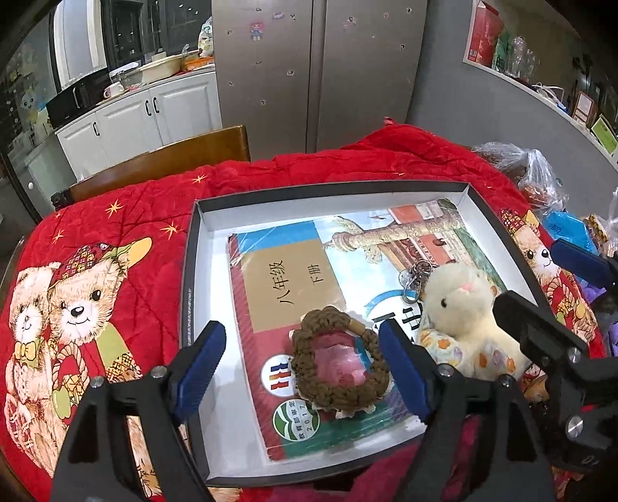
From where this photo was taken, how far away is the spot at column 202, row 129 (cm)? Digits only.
122.7
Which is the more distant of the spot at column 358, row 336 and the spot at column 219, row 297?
spot at column 219, row 297
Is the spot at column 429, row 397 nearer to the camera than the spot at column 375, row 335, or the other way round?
spot at column 429, row 397
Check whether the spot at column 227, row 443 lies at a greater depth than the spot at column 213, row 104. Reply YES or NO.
NO
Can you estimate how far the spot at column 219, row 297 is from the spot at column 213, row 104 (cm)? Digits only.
140.2
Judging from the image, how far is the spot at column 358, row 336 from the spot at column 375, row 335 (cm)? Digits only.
1.2
